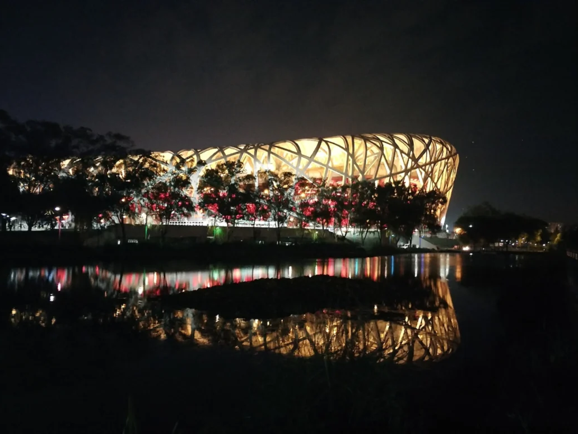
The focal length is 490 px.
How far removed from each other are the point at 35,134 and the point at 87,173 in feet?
13.4

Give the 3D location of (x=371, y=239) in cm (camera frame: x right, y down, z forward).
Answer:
(1030, 283, 6062)

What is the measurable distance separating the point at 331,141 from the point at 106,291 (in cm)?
5969

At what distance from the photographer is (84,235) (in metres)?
38.2

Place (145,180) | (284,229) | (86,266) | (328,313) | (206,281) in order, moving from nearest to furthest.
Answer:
1. (328,313)
2. (206,281)
3. (86,266)
4. (145,180)
5. (284,229)

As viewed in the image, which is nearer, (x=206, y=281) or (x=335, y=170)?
(x=206, y=281)

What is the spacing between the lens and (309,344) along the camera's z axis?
25.4 feet

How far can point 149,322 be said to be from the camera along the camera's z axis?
970 centimetres

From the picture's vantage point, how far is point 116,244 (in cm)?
3182

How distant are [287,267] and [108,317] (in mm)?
16388

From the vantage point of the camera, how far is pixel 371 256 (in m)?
42.5

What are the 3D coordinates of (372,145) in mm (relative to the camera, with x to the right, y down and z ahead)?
(12416, -10592, 72091)

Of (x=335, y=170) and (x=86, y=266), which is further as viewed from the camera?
(x=335, y=170)

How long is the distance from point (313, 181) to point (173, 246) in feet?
68.5

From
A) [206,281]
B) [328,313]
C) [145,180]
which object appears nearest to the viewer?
[328,313]

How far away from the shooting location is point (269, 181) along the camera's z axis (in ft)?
145

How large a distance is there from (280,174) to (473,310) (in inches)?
1468

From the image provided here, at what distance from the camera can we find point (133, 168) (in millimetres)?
34350

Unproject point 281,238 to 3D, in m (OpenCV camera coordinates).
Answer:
(-0.71, 2.19, 49.44)

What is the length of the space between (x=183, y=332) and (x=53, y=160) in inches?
1087

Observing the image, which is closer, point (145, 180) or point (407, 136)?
point (145, 180)

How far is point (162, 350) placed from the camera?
7492mm

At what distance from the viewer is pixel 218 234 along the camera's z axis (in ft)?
159
